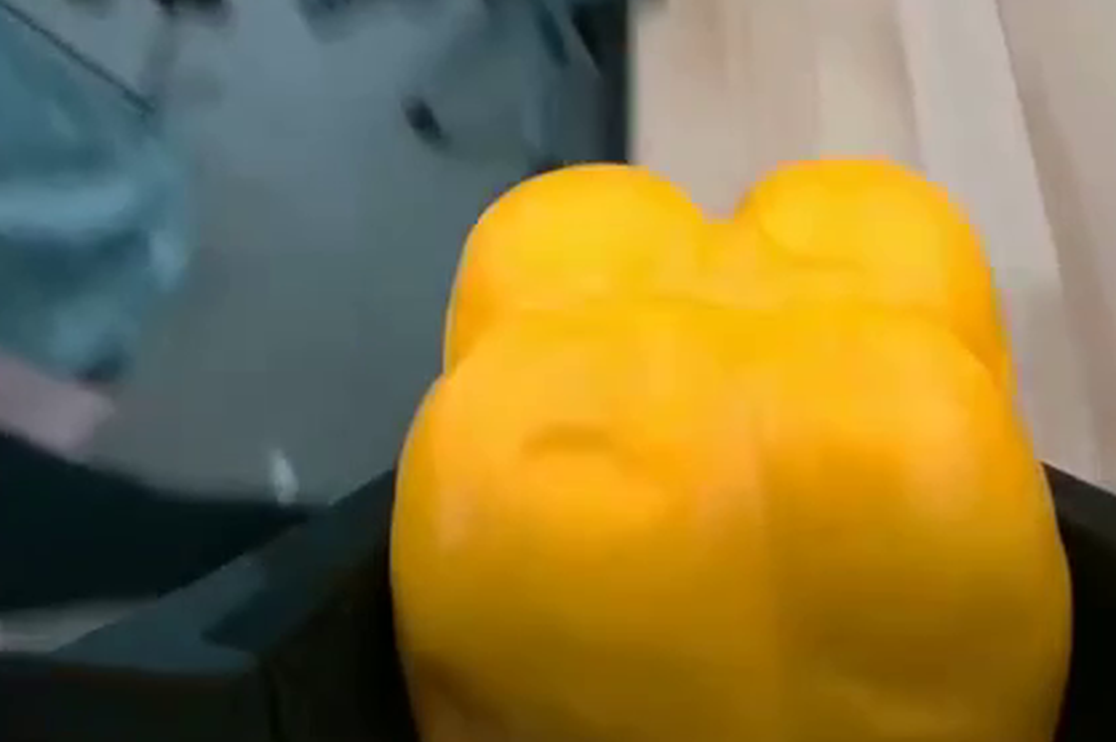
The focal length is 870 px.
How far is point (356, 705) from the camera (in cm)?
7.3
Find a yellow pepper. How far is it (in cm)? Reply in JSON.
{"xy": [735, 577], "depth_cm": 7.0}
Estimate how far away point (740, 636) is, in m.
0.071
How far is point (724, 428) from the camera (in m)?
0.072
